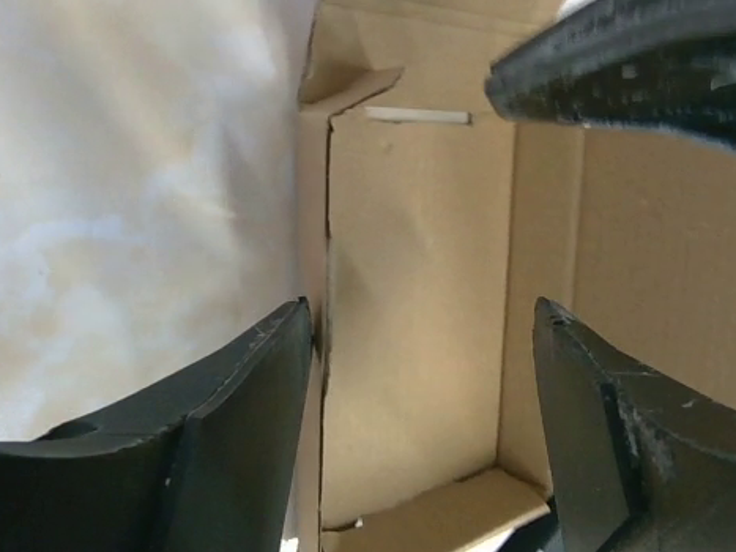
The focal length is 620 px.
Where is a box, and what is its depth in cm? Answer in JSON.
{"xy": [424, 461], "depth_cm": 19.5}
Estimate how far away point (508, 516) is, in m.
0.193
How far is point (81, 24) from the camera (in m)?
0.131
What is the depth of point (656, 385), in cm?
9.2
